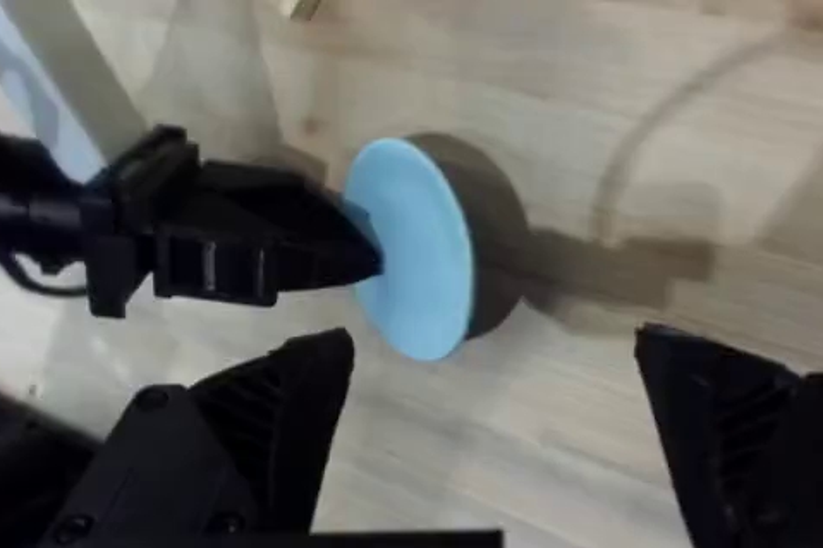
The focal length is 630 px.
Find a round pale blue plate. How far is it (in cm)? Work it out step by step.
Pixel: (401, 198)
Opposite edges: (397, 139), (426, 359)
Apparent span = √((426 − 397)² + (359 − 139)²) = 222 px
Physical span ≈ 11.1 cm
Depth = focal length × physical span / apparent span = 630 × 11.1 / 222 = 31.5 cm
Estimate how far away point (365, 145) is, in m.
0.341
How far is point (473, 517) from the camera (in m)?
0.386
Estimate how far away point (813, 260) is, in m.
0.272
